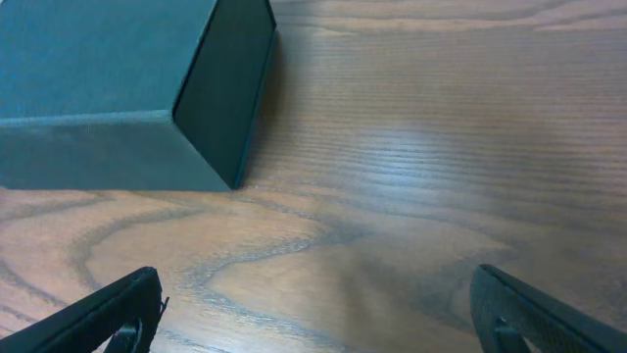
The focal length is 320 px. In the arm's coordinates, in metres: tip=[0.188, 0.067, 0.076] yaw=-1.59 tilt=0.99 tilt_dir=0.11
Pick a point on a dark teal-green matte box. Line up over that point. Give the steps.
Dark teal-green matte box: pixel (133, 74)
Spot straight below the gripper: (343, 325)
Offset right in the picture ≈ -0.099 m
Offset up in the picture ≈ 0.116 m
Picture right, in the arm's axes = (cos(yaw), sin(yaw)) = (cos(-1.59), sin(-1.59)) = (-0.019, -1.000)
Picture up, in the arm's axes = (-sin(yaw), cos(yaw)) = (1.000, -0.019)
Move = offset right × picture right + offset up × picture up = -0.099 × (-0.019, -1.000) + 0.116 × (1.000, -0.019) = (0.118, 0.097) m
Target = tip + move = (0.188, 0.067) + (0.118, 0.097) = (0.306, 0.164) m
Distance to move = √(0.118² + 0.097²) = 0.153 m
Lined up already (within 0.02 m)? 0.153 ≥ 0.02, so no
